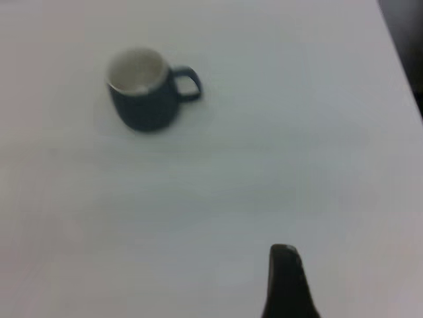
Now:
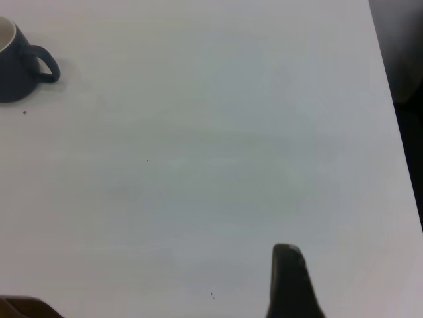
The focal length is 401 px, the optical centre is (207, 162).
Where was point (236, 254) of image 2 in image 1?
hidden
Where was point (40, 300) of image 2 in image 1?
out of view
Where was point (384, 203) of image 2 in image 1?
[420, 204]
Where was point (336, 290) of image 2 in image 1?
[380, 299]
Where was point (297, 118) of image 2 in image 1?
[320, 127]
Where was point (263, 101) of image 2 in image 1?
[283, 112]
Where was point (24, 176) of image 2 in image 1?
[61, 214]
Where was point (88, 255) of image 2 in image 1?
[130, 286]
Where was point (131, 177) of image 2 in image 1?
[163, 204]
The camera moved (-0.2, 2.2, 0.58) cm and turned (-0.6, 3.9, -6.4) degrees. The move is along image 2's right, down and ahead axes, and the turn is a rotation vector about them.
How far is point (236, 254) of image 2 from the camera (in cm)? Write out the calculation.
In image 1: hidden, so can't triangulate
Estimated depth: about 47.1 cm
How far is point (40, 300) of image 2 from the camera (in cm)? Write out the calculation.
In image 1: out of view, so can't triangulate
Estimated depth: about 44.4 cm
